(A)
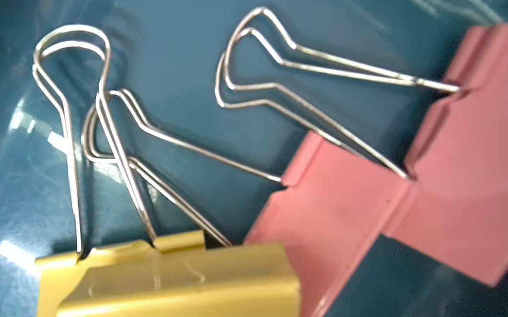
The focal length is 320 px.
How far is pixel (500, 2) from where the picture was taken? Around 100 mm.
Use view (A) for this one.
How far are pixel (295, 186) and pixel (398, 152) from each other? Around 30 mm.
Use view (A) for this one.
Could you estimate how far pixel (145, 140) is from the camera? Around 88 mm.
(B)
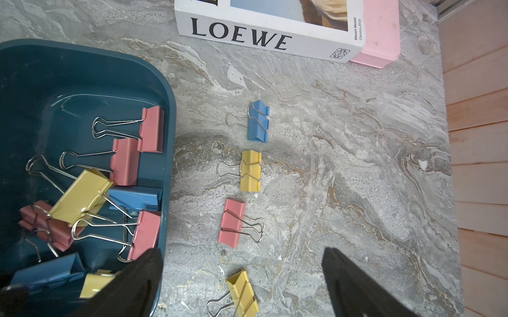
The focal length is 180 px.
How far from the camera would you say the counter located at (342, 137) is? Around 291 mm.
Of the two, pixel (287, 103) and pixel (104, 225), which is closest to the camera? Pixel (104, 225).
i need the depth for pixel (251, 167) Around 231 mm.
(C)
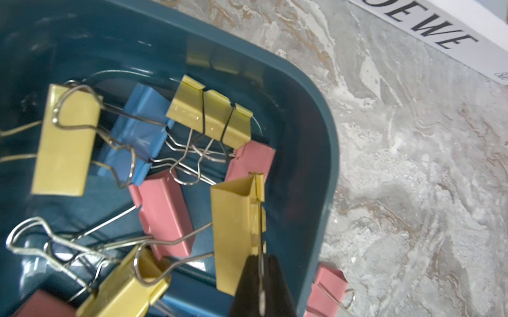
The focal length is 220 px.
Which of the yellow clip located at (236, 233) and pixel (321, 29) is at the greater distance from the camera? Pixel (321, 29).
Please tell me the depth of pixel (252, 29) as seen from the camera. Around 156 mm.
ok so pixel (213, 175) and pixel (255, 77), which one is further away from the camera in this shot Pixel (213, 175).
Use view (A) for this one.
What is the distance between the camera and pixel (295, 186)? Around 90 mm.
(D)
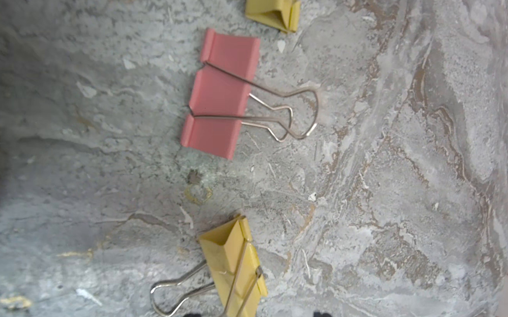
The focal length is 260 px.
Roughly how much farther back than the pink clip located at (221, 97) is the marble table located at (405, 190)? Around 88 mm.
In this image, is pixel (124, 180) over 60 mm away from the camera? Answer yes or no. Yes.
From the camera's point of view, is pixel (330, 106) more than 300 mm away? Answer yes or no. No.
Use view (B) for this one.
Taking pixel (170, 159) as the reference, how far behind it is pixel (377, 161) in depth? Around 135 mm.
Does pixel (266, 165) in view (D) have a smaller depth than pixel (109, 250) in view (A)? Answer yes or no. No.
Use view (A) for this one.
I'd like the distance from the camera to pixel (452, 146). Around 92 mm.
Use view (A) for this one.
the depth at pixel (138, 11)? Around 84 mm.
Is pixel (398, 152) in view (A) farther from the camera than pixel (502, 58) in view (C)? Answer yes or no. No.
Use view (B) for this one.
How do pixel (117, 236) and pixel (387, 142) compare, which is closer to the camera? Pixel (117, 236).
